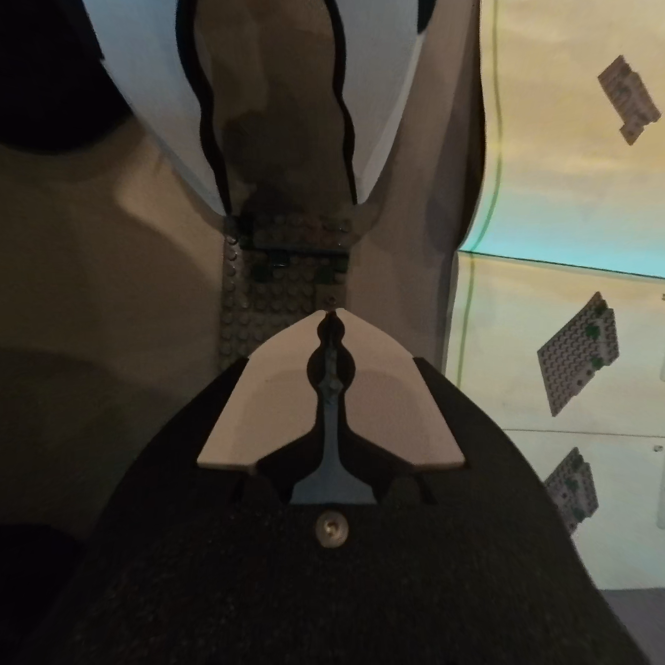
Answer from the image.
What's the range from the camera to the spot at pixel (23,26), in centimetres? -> Looks like 11.8 centimetres.
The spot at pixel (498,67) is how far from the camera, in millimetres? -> About 152 millimetres from the camera.
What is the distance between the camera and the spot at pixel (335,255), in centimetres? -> About 14.7 centimetres.
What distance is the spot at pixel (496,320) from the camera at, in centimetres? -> Depth: 16.3 centimetres.
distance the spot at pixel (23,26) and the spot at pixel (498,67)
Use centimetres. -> My estimate is 22.4 centimetres.
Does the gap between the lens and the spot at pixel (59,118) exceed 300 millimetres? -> No.
